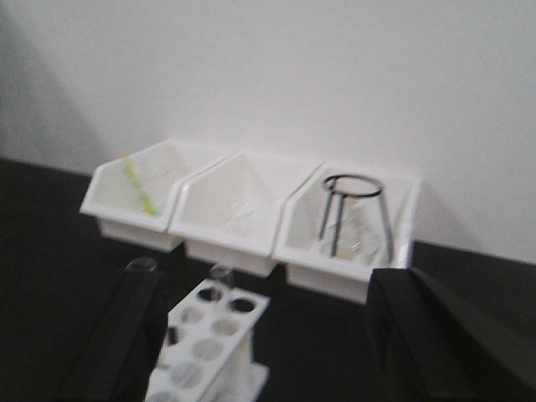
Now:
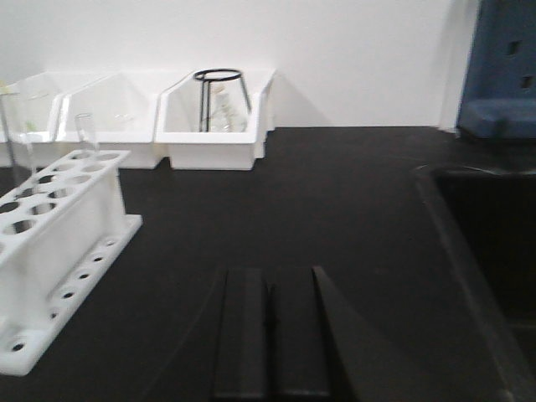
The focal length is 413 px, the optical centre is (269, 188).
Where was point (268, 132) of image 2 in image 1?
hidden
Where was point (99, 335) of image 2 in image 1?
out of view
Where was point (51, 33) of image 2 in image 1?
[184, 104]
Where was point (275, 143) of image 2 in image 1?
hidden
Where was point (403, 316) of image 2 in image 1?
out of view
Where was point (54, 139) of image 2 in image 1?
[167, 228]
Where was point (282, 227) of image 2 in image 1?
out of view
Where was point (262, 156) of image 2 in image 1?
hidden
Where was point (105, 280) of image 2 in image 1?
out of view
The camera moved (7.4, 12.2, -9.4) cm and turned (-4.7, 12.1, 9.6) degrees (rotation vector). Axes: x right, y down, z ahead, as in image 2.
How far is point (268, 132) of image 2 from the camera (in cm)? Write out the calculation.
Match in image 1: hidden, so can't triangulate
Estimated depth ≈ 79.8 cm
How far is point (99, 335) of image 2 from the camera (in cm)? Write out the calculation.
Match in image 1: out of view, so can't triangulate
Estimated depth ≈ 35.0 cm
